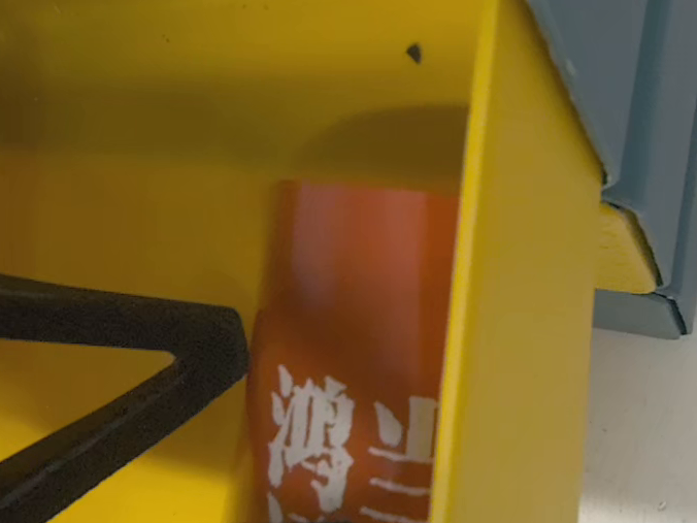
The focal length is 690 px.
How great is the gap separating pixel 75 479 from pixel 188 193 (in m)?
0.07

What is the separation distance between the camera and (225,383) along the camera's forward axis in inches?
6.76

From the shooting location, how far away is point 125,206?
19.5 centimetres

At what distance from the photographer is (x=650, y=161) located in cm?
13.0

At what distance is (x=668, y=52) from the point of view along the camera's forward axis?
0.450ft

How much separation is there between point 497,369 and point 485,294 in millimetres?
10

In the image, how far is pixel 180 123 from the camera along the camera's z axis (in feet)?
0.60

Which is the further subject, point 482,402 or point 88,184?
point 88,184

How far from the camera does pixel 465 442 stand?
7.6 centimetres

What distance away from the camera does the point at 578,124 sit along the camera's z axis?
0.10 m

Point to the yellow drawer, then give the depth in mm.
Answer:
(531, 398), 94 mm

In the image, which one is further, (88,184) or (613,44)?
(88,184)

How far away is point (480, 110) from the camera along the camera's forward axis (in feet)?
0.24

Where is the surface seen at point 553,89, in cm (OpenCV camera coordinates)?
(2.8, -2.2, 9.3)

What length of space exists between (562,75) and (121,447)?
0.396 feet

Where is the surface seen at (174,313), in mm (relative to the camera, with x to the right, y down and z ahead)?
(-37, 11, 155)
